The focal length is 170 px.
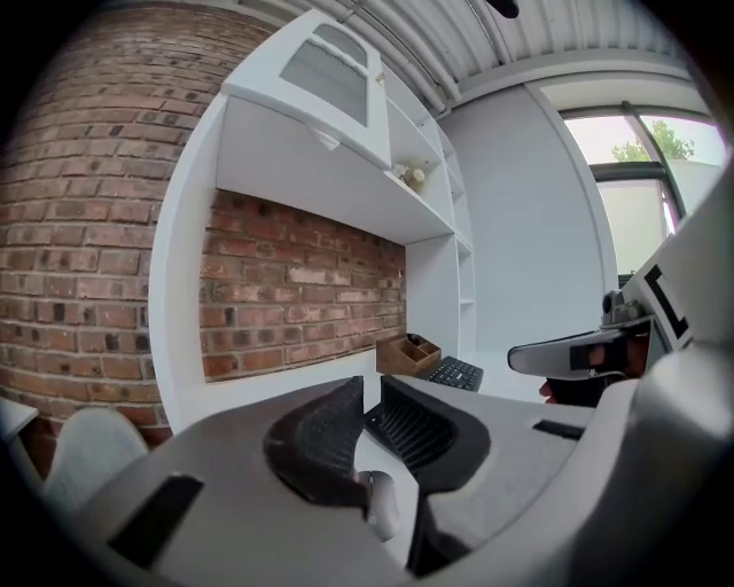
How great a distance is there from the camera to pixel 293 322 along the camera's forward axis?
0.476 m

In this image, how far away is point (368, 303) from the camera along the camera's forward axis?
0.696 meters

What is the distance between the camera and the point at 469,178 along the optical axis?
2.587 feet

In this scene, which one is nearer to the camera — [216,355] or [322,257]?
[216,355]

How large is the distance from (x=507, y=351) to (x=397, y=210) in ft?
2.613

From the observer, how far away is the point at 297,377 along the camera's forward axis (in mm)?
401

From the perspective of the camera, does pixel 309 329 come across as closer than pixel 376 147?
No

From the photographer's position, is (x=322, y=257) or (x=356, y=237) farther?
(x=356, y=237)

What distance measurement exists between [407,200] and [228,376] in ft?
2.077

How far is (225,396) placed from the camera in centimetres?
27.6

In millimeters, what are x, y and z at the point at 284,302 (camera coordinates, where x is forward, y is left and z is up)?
(462, 234, -30)

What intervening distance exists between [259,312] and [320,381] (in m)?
0.250

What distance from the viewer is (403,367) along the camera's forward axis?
50.9 cm

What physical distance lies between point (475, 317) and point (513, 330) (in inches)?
7.57

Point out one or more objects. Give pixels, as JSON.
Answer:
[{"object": "computer mouse", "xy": [381, 505]}]

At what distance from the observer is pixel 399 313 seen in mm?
843

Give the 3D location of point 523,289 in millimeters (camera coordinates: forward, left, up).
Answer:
(629, -703, 9)

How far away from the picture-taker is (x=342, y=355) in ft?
1.940
